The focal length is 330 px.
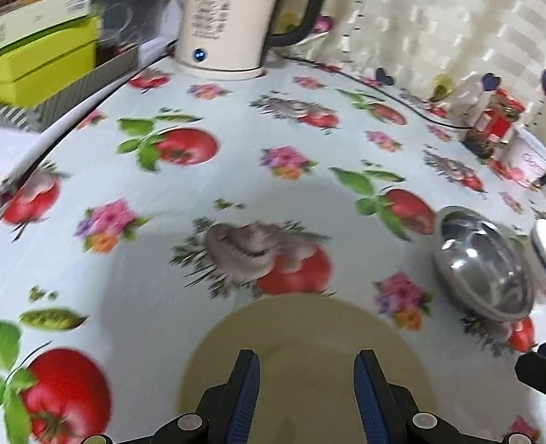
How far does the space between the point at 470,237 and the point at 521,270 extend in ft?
0.22

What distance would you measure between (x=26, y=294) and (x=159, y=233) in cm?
11.6

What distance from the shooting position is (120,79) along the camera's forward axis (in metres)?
0.43

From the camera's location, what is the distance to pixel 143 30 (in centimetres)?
52.0

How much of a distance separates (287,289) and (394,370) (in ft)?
0.31

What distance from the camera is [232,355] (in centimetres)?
16.3

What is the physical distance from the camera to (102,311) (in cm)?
18.9

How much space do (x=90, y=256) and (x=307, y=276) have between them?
166mm

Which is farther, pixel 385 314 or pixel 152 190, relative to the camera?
pixel 152 190

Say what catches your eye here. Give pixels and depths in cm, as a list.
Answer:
- beige plate (307, 345): 17.9 cm
- desk (137, 251): 22.6 cm

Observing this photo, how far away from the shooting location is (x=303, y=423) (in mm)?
149

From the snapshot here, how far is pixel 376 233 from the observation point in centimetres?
29.1

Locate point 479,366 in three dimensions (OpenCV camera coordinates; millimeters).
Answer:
(175, 116, 214)

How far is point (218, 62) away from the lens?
0.43 meters

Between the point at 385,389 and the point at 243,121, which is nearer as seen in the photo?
the point at 385,389

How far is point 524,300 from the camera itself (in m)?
0.23

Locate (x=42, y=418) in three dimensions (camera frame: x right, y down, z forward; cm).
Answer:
(-14.5, 10.8, 13.2)

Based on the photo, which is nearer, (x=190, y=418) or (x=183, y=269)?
(x=190, y=418)
